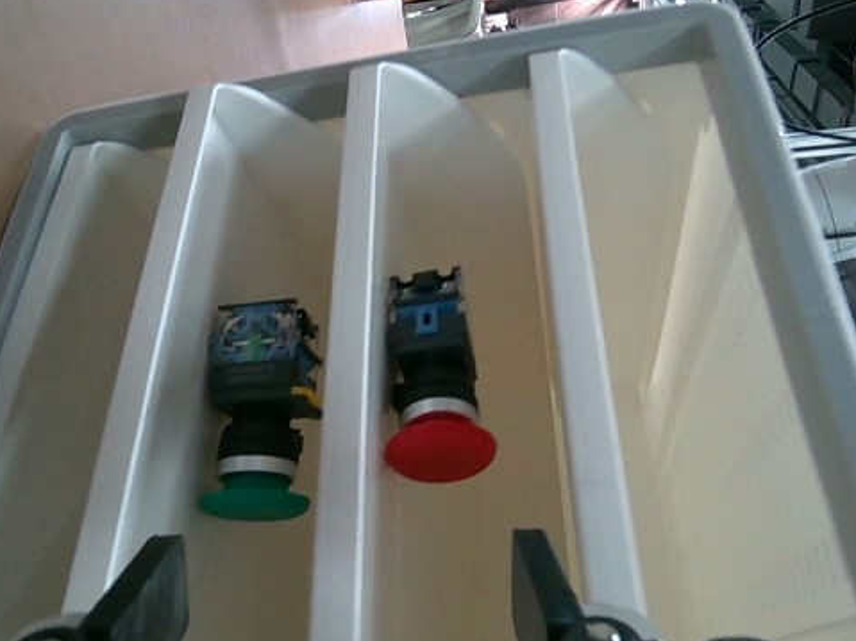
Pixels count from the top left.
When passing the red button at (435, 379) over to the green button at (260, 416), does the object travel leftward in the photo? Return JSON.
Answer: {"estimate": "yes"}
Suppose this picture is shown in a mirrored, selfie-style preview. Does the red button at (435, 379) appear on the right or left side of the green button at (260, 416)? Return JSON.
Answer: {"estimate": "left"}
